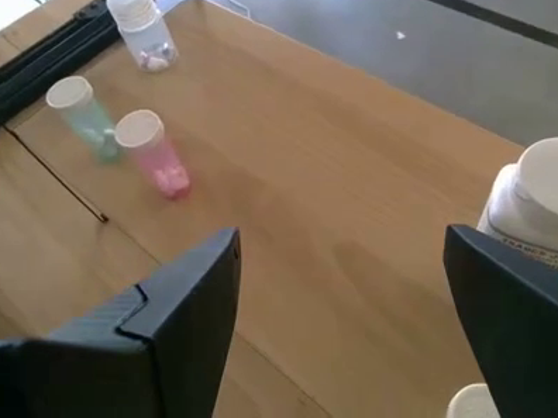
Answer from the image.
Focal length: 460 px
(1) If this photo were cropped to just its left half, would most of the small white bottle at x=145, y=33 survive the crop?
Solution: yes
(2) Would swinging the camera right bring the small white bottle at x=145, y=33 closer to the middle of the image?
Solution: no
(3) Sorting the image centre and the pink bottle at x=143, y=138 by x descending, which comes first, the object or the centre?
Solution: the centre
